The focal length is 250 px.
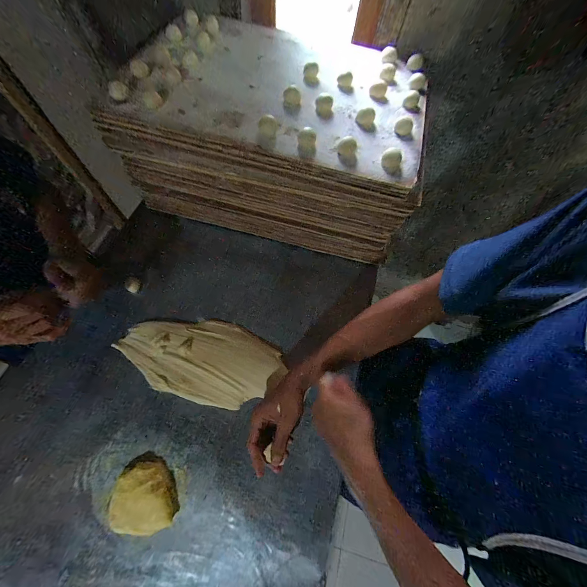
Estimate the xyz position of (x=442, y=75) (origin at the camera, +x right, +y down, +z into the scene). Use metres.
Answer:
(0.307, -0.452, 0.515)

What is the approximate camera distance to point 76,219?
0.507 metres

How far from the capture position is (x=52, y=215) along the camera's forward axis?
1.603ft

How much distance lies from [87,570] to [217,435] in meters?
0.238

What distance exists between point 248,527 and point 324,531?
0.118 meters

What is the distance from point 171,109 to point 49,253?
1.192 feet

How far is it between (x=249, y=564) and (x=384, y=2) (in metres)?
1.119

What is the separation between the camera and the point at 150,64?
0.501 meters

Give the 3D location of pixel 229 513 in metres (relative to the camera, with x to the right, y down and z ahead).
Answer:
(-0.101, 0.349, 0.396)

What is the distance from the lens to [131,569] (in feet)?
1.207

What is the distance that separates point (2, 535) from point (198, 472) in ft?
0.953

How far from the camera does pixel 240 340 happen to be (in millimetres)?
496

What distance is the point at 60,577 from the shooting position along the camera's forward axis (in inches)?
14.08

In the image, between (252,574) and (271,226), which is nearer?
(252,574)

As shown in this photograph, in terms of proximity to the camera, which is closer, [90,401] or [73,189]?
[90,401]

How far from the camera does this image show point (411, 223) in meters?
0.492

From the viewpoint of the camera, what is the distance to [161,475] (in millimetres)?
404

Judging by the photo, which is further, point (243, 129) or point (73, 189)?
point (73, 189)

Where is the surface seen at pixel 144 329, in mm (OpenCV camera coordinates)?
(-304, 73, 506)

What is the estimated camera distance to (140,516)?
1.229 ft

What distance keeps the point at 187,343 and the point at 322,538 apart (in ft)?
1.295
